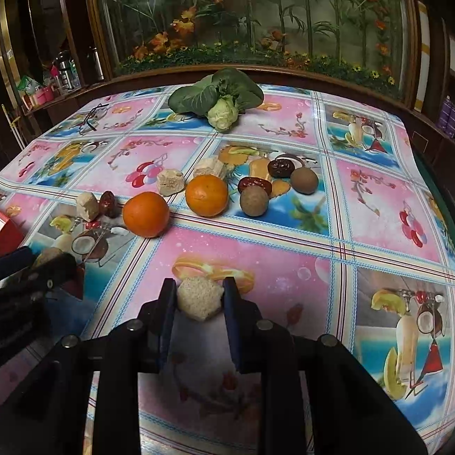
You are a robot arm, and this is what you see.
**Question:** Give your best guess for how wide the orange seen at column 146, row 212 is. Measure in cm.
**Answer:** 3.1 centimeters

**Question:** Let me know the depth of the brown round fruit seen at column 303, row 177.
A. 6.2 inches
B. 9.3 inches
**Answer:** A

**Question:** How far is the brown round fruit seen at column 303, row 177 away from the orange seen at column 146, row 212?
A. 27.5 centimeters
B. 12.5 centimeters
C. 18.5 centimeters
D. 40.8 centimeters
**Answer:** B

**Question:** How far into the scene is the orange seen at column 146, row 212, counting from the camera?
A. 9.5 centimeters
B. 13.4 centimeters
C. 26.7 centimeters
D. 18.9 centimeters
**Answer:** B

